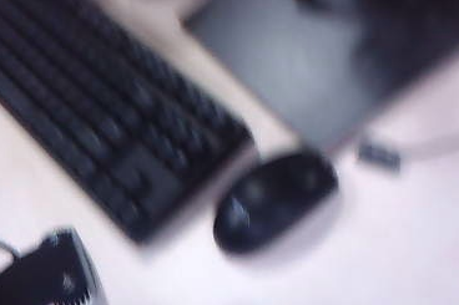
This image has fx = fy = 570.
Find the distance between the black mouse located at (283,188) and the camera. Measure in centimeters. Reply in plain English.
The depth of the black mouse located at (283,188) is 44.3 centimeters.
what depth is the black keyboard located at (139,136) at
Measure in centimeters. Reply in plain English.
The camera is separated from the black keyboard located at (139,136) by 49.5 centimeters.
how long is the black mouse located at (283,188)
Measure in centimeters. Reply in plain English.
The length of the black mouse located at (283,188) is about 10.9 centimeters.
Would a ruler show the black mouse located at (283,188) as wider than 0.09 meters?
no
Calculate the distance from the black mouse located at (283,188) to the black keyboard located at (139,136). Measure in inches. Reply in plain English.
Measured in 3D, the distance from the black mouse located at (283,188) to the black keyboard located at (139,136) is 5.5 inches.
